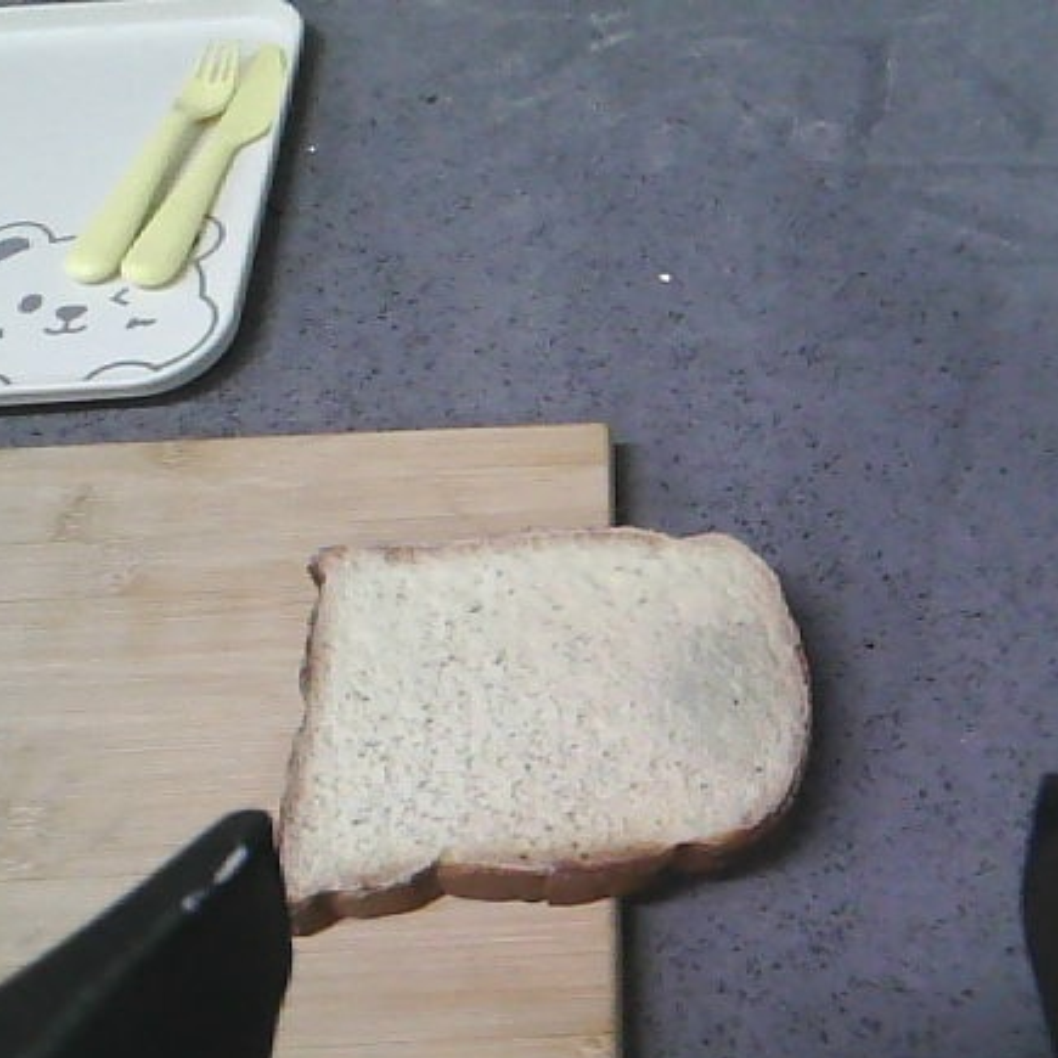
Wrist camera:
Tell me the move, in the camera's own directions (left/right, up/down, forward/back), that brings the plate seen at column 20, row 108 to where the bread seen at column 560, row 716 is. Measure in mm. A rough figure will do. 263 millimetres right, 249 millimetres down and 231 millimetres back
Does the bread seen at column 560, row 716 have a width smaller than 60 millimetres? No
